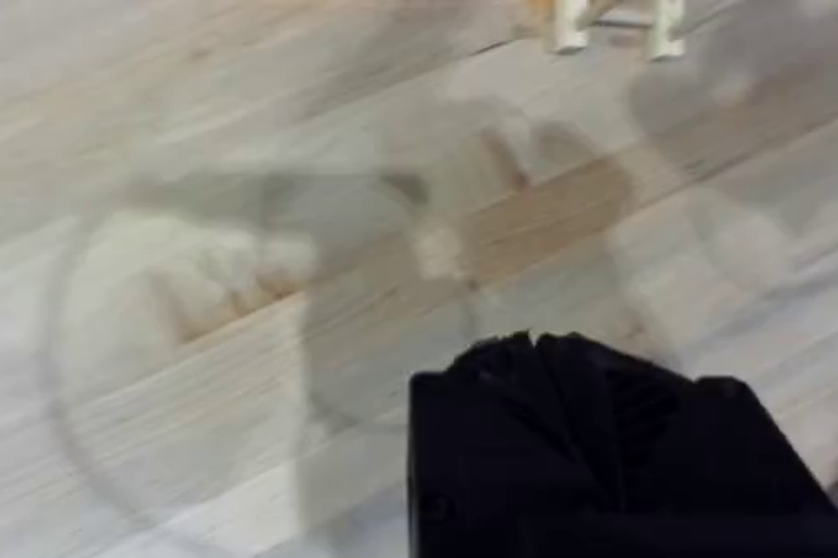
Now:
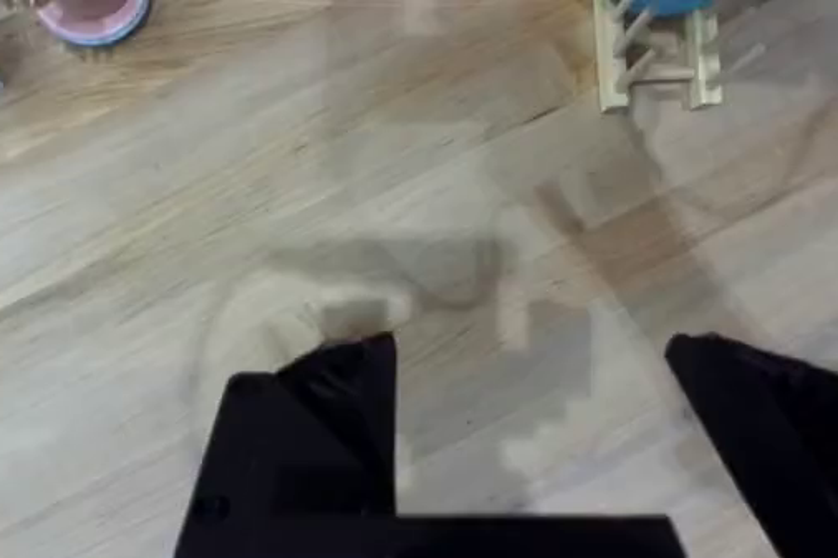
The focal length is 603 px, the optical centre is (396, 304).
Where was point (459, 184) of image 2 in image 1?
[393, 120]
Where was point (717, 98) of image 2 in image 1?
[678, 51]
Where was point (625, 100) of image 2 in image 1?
[583, 40]
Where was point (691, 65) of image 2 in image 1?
[653, 9]
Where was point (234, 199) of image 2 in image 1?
[111, 111]
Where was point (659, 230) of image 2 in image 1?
[605, 192]
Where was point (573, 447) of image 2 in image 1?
hidden
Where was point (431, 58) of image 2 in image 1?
out of view
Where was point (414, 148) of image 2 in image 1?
[343, 70]
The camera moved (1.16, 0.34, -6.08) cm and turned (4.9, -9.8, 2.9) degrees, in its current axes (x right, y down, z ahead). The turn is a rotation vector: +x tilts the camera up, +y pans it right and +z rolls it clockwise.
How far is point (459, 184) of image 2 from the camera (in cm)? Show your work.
In image 1: (393, 120)
Lens distortion: small
Corrected for the turn = (393, 120) rotated by (-4.9, 9.8, -2.9) degrees = (488, 171)
Parallax in x = 488 - 459 = 29 px
Pixels from centre = 488 - 396 = 92 px
Depth = (focal length × move right - pixels from centre × move ahead) / parallax = (603 × 1.16 - 92 × (-6.08)) / 29 = (699.48 - (-559.36)) / 29 = 1258.84 / 29 = 43.4 cm
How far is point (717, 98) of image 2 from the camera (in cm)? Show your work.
In image 1: (678, 51)
Lens distortion: small
Corrected for the turn = (678, 51) rotated by (-4.9, 9.8, -2.9) degrees = (790, 71)
Parallax in x = 790 - 717 = 73 px
Pixels from centre = 790 - 396 = 394 px
Depth = (focal length × move right - pixels from centre × move ahead) / parallax = (603 × 1.16 - 394 × (-6.08)) / 73 = (699.48 - (-2395.52)) / 73 = 3095 / 73 = 42.4 cm
